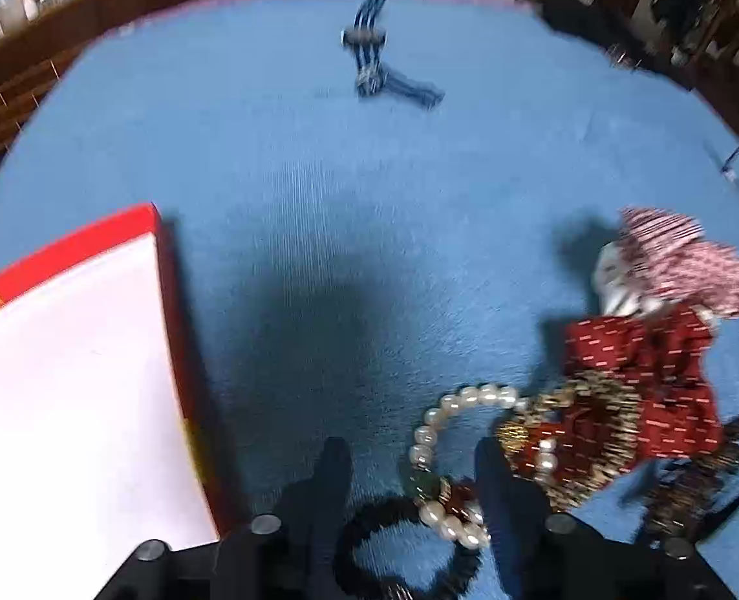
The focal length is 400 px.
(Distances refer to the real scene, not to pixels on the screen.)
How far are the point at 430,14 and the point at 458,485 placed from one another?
48.7cm

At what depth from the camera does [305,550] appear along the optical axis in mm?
70

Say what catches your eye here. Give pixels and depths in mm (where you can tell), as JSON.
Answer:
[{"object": "pearl bracelet", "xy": [450, 430]}, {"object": "gold chain bracelet", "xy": [584, 430]}, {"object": "black beaded hair tie", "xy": [408, 564]}, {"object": "red-rimmed white tray", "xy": [30, 392]}, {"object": "red dotted scrunchie", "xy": [650, 372], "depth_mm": 139}]

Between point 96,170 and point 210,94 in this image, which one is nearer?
point 96,170

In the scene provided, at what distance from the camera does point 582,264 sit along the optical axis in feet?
0.681

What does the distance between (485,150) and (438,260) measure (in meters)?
0.105

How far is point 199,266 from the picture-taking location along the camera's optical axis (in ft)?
0.648

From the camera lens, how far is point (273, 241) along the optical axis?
8.09 inches

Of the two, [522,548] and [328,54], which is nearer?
[522,548]

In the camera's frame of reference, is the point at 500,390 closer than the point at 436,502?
No

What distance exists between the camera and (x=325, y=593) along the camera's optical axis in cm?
12.5

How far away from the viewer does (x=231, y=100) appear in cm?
27.4

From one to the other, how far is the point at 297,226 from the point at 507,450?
0.500 ft

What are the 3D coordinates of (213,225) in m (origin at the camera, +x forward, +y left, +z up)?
(0.211, 0.089, 0.044)

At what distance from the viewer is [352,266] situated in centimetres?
19.9

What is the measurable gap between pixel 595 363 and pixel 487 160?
157 millimetres

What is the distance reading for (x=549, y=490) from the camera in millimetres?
134

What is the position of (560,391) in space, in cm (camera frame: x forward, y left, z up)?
(15.0, -8.0, -3.7)
